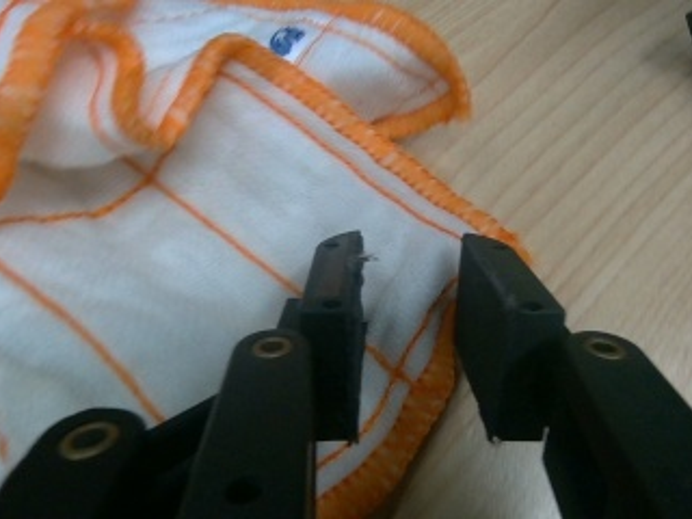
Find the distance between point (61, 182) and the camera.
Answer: Approximately 11 cm.
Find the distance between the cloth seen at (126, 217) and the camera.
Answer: Approximately 11 cm.
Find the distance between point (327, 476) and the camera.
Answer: Approximately 9 cm.
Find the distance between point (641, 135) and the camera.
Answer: Approximately 14 cm.
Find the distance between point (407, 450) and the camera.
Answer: Approximately 10 cm.
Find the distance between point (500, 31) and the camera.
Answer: Approximately 16 cm.
